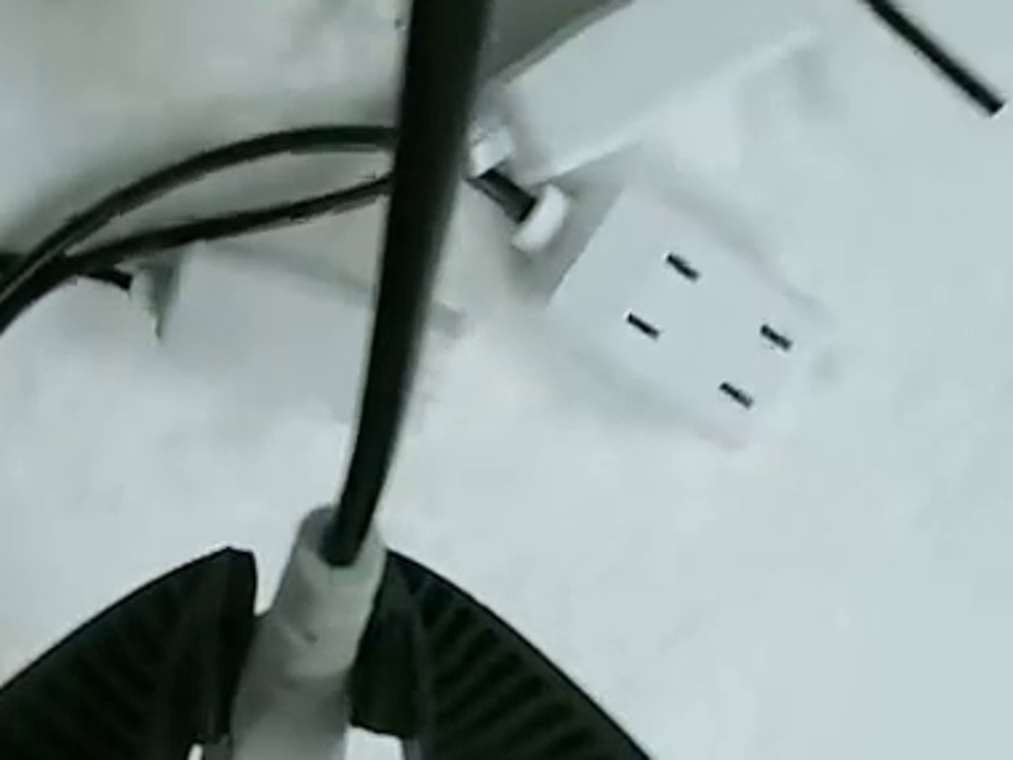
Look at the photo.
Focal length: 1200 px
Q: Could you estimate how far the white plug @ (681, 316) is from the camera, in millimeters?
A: 213 mm.
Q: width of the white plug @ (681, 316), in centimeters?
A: 3.0 cm.
